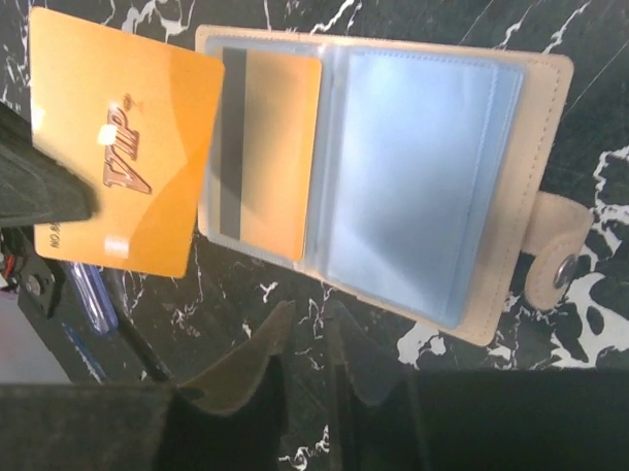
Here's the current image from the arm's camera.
the gold credit card at (126, 88) how wide
Report lengths in m. 0.054 metres
Give me the range from the camera to the gold credit card at (126, 88). Report lengths in m. 0.135 metres
